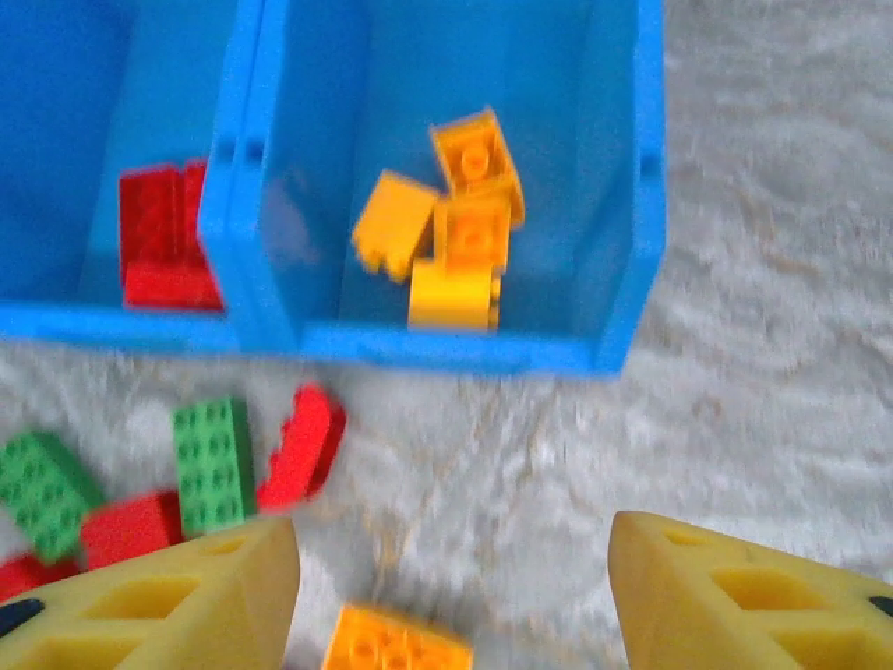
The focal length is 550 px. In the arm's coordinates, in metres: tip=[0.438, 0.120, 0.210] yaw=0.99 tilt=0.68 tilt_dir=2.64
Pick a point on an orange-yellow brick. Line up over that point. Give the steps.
Orange-yellow brick: pixel (373, 638)
Where the gripper would land: (475, 493)
Offset right in the image ~ -0.048 m
Offset up in the image ~ -0.064 m
Image right, in the arm's axes = (cos(yaw), sin(yaw)) = (cos(0.99), sin(0.99)) = (0.549, 0.836)
Image up, in the arm's axes = (-sin(yaw), cos(yaw)) = (-0.836, 0.549)
Move = offset right * image right + offset up * image up = -0.048 * (0.549, 0.836) + (-0.064) * (-0.836, 0.549) = (0.027, -0.075) m
Goal = tip + move = (0.438, 0.120) + (0.027, -0.075) = (0.465, 0.045) m
Length of the move = sqrt(0.027**2 + (-0.075)**2) = 0.080 m
Lined up already (within 0.02 m)? 0.080 >= 0.02, so no
